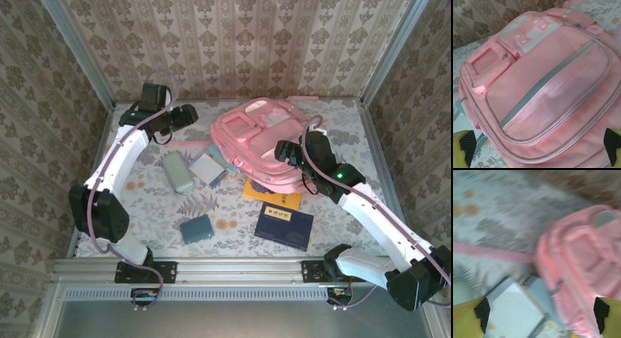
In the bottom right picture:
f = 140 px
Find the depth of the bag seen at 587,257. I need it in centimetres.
29.8
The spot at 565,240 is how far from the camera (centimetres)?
28.3
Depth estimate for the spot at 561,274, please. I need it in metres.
0.269
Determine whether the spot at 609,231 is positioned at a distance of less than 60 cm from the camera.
yes
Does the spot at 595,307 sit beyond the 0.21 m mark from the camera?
no
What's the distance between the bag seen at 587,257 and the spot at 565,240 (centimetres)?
6.5
